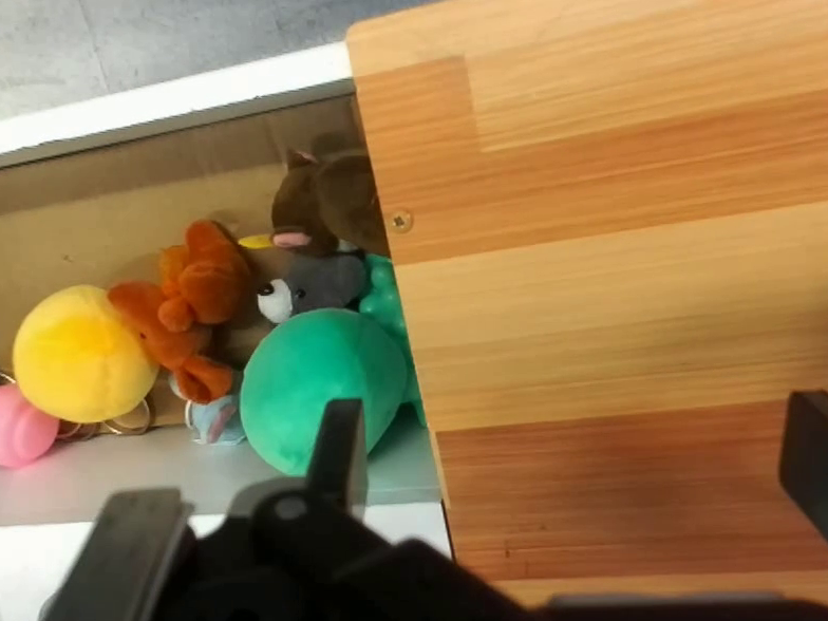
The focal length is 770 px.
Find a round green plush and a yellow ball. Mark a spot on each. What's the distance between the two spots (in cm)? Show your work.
Round green plush: pixel (328, 357), depth ≈ 30.8 cm
Yellow ball: pixel (85, 371), depth ≈ 35.7 cm
Gap across the image ≈ 12.1 cm
Depth gap = 35.7 - 30.8 = 4.9 cm
Distance = √(gap across the image² + depth gap²) = √(12.1² + 4.9²) = 13.1 cm
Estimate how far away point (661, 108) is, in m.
0.231
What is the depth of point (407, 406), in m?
0.362
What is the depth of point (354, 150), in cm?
31.6
